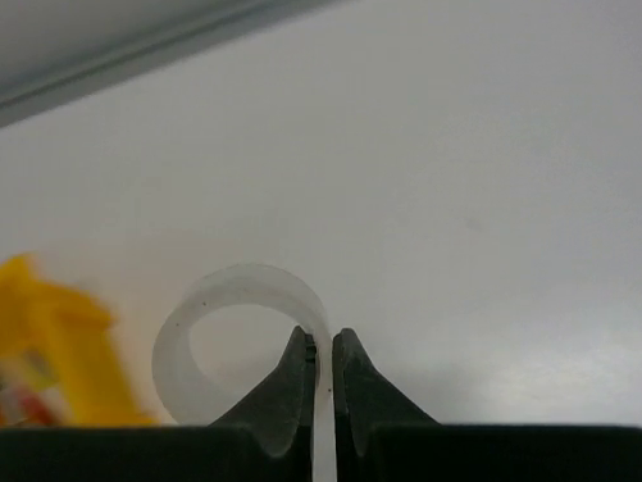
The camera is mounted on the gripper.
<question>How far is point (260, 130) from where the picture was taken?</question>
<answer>~393 mm</answer>
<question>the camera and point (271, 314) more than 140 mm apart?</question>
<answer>yep</answer>
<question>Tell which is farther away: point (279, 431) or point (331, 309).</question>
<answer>point (331, 309)</answer>
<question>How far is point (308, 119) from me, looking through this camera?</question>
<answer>~386 mm</answer>
